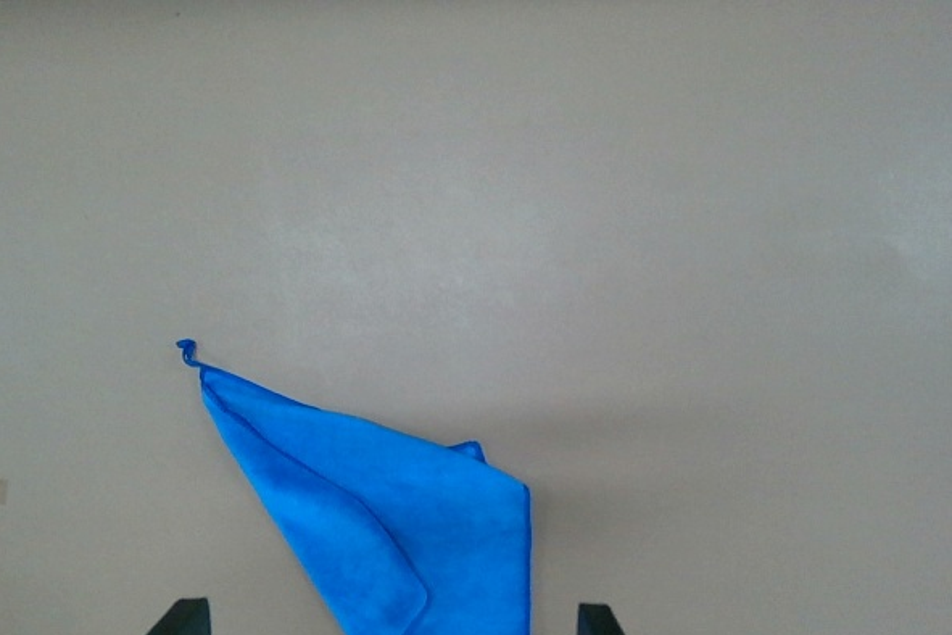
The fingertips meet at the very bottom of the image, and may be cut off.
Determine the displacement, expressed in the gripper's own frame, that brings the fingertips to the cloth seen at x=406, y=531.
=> 0.016 m left, then 0.113 m down, then 0.388 m forward
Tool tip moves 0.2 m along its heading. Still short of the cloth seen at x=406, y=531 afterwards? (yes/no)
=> Yes
